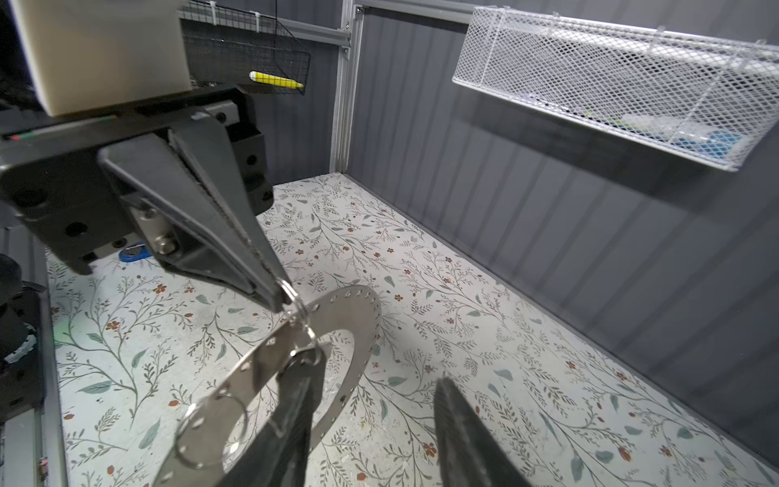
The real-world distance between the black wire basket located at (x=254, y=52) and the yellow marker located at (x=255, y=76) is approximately 14.1 centimeters.
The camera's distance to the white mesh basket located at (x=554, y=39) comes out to 42.1 centimeters.
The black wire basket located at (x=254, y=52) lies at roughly 62.3 centimeters from the camera.
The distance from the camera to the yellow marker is 53.4 centimeters.
